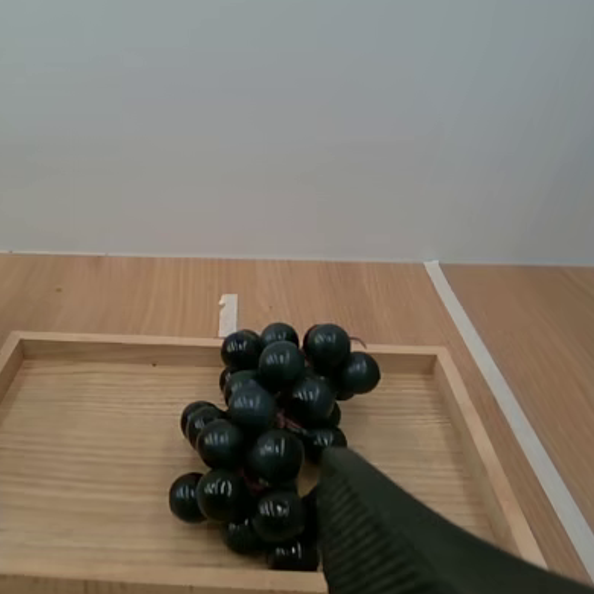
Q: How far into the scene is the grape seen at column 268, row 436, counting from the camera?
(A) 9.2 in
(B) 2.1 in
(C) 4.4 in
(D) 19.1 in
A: (A)
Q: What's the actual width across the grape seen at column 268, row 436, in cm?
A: 1.9 cm
